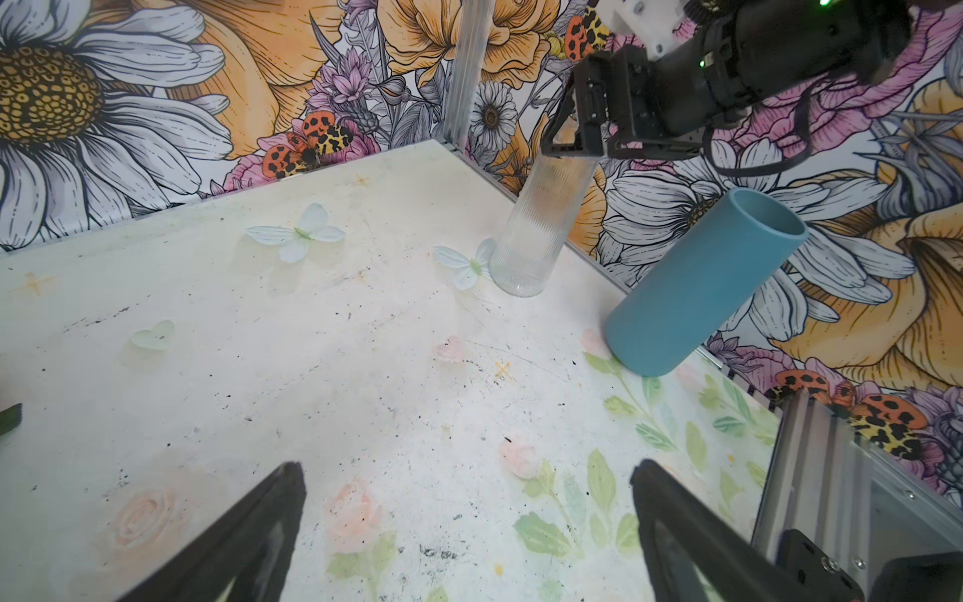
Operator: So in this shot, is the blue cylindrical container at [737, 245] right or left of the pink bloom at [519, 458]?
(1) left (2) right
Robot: (2)
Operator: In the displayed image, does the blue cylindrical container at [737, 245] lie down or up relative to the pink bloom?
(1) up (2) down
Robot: (1)
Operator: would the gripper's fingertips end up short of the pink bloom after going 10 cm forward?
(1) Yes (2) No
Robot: (1)
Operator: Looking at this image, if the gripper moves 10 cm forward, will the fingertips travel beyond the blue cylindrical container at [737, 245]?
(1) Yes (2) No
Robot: (2)
